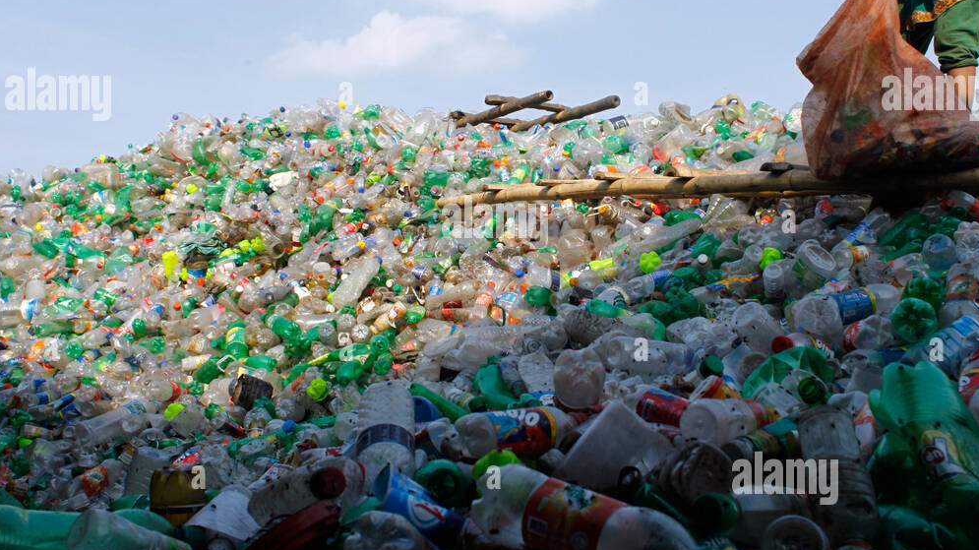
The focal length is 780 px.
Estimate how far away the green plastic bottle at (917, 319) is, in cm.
252.7
